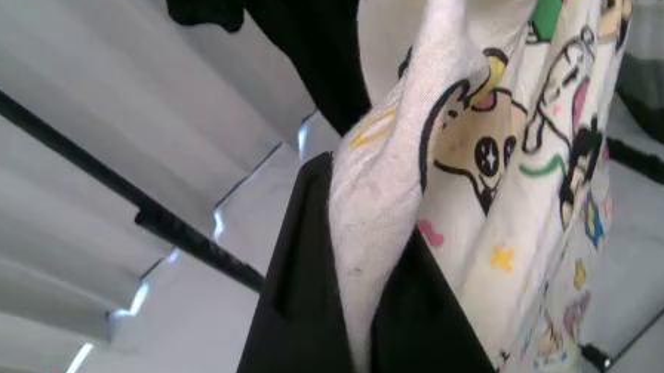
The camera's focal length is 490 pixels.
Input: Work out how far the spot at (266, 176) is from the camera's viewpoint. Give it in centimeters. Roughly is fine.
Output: The depth is 164 cm.
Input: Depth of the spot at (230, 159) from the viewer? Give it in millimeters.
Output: About 1562 mm from the camera.
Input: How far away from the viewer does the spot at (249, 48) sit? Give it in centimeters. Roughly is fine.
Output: 138 cm from the camera.
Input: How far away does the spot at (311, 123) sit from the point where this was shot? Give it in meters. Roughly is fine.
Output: That's 1.67 m.
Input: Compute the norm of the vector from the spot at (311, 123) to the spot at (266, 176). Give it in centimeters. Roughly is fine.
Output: 25 cm or so.
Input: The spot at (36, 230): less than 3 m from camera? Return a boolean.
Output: true
